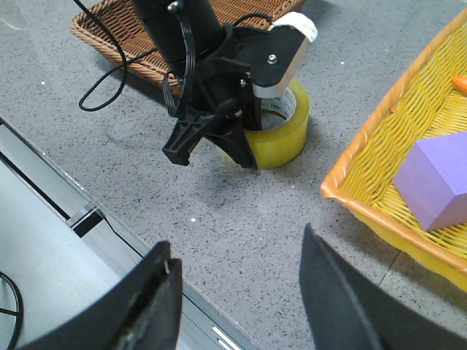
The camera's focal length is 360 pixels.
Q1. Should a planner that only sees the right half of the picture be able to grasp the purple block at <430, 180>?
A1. yes

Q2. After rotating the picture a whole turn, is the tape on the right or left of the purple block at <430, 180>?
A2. left

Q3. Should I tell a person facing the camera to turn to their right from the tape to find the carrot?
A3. no

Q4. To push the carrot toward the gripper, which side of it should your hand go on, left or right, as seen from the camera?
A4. right

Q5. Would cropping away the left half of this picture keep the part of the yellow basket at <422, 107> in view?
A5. yes

